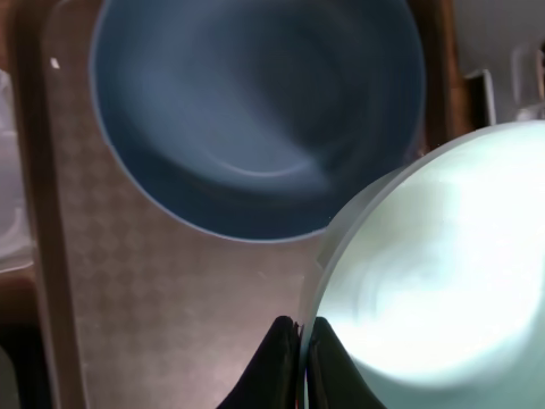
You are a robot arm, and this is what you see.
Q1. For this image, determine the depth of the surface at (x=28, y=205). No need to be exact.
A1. 0.25 metres

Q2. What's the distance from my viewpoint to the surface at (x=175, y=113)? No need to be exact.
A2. 0.26 metres

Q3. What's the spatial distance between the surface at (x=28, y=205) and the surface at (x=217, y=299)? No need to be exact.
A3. 0.14 metres

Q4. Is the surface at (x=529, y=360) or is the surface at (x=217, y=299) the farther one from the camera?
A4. The surface at (x=217, y=299)

